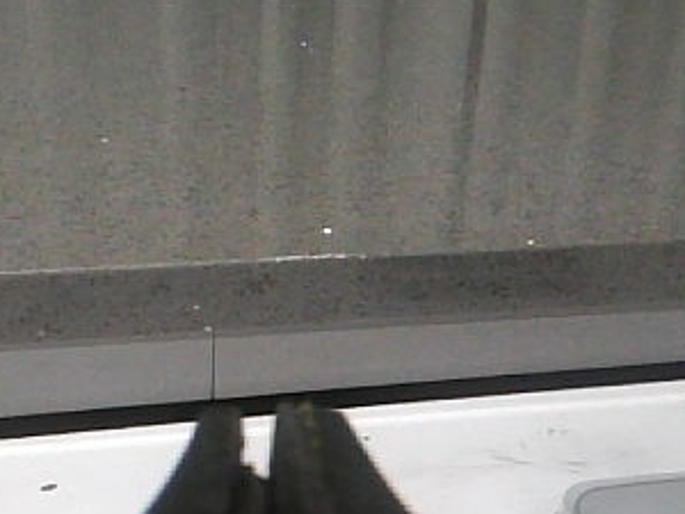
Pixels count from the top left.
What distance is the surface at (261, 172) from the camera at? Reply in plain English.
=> The z-distance from the camera to the surface at (261, 172) is 0.685 metres.
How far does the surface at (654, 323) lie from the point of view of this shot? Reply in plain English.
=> The surface at (654, 323) appears at a camera distance of 0.661 metres.
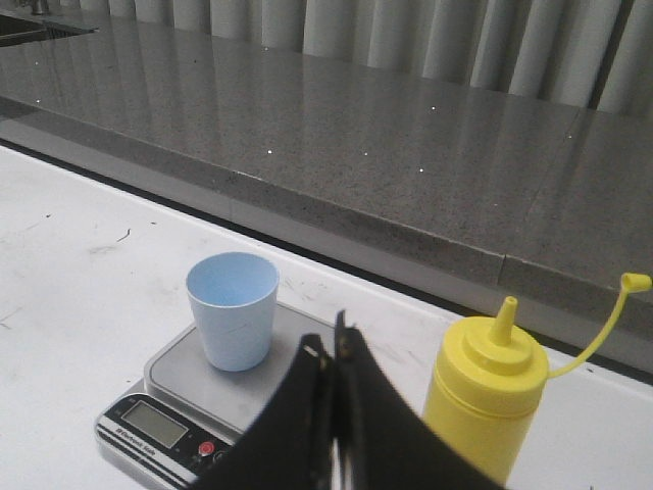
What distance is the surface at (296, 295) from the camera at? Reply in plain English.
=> The z-distance from the camera to the surface at (296, 295) is 0.587 metres.
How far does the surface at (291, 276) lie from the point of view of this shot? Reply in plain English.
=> The surface at (291, 276) appears at a camera distance of 0.620 metres.
